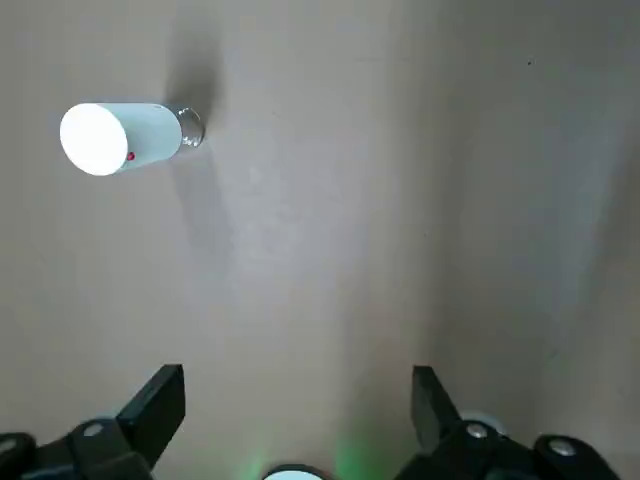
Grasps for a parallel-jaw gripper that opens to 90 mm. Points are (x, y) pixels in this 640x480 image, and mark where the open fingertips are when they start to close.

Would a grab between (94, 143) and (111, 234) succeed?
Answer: No

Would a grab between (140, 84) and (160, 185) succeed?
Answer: No

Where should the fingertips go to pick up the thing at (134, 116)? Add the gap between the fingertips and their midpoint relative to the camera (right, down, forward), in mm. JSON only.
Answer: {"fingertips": [[101, 91], [125, 181]], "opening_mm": 81, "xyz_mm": [-190, -98, 353]}

